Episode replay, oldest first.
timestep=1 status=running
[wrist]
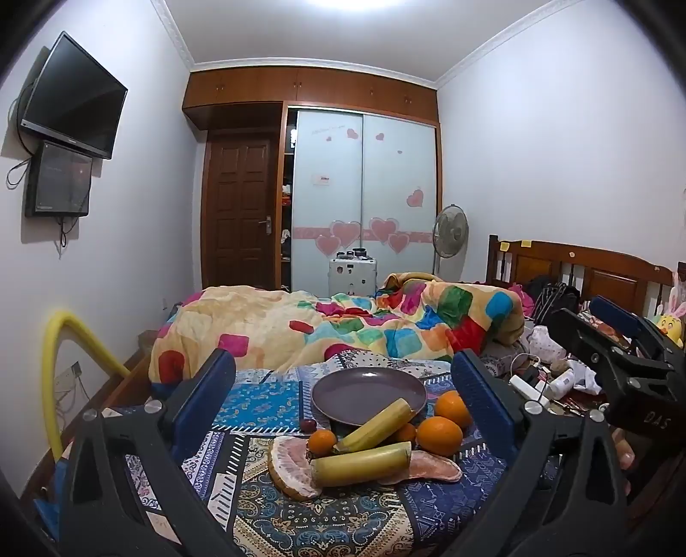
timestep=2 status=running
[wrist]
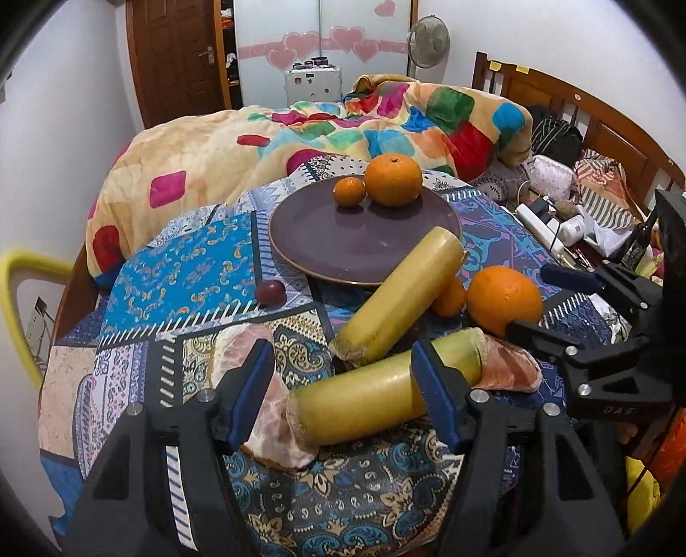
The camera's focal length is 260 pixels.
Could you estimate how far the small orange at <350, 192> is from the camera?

0.3 metres.

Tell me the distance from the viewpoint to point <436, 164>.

0.5 metres.

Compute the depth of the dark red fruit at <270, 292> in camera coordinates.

0.2 metres.

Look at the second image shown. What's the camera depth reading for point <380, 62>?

1.6 metres.

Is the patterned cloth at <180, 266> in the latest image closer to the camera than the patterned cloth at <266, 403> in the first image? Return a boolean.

True

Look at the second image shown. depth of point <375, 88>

0.9 metres.

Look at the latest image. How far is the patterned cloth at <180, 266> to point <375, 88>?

1.1 metres.

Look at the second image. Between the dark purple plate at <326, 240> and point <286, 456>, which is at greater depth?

The dark purple plate at <326, 240>.

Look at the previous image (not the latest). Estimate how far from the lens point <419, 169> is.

2.3 metres.

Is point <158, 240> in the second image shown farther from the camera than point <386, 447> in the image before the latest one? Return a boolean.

True

